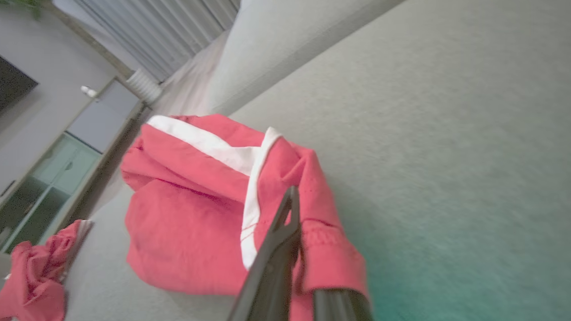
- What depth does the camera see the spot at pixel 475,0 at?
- 22.6 cm
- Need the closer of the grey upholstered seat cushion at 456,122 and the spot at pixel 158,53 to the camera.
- The grey upholstered seat cushion at 456,122
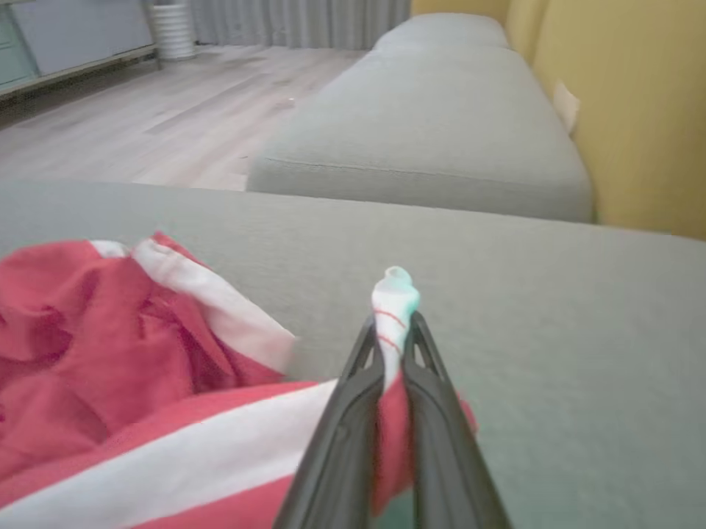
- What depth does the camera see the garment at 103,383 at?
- 15.4 cm
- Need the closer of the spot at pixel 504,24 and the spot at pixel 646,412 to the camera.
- The spot at pixel 646,412
